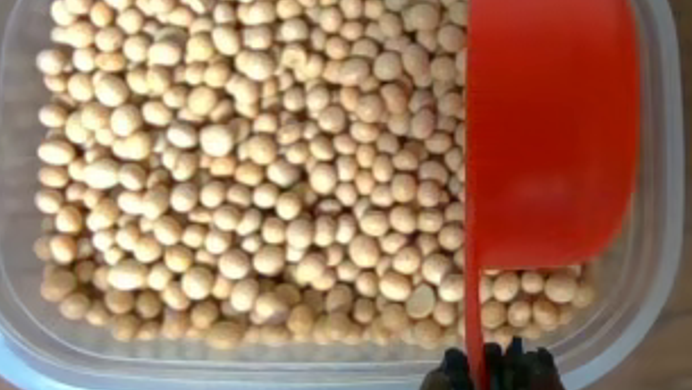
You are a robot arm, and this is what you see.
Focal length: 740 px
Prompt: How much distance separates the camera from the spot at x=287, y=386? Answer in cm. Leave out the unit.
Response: 15.7

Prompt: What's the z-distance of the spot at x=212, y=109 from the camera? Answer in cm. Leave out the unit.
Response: 18.3

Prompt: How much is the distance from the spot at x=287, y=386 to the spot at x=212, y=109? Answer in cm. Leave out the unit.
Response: 6.8

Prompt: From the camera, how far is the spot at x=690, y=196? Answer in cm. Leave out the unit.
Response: 22.2

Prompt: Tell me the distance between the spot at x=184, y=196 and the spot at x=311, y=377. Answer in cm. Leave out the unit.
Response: 5.2

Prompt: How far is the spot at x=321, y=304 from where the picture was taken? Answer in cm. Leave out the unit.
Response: 17.8

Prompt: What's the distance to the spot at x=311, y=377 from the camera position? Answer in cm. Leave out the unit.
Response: 15.9

